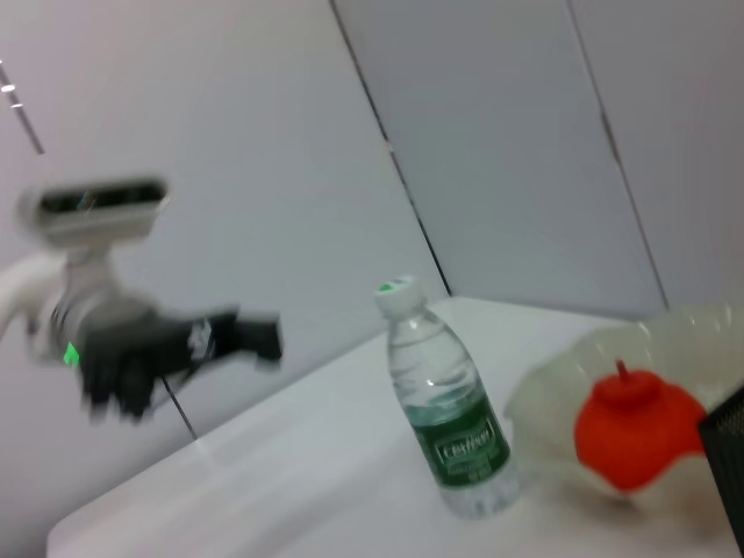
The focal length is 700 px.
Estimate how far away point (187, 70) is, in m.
0.860
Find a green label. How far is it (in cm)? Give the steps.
Position in the image: (465, 445)
Opposite edges: (427, 463), (499, 430)
Size in pixels = sqrt((499 - 427)^2 + (463 - 430)^2) = 79 px
Actual size ≈ 5.7 cm
Distance from the camera = focal length * actual size / size in pixels = 700 * 5.7 / 79 = 50.5 cm
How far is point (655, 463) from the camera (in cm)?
42.4
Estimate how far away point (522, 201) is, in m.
0.765
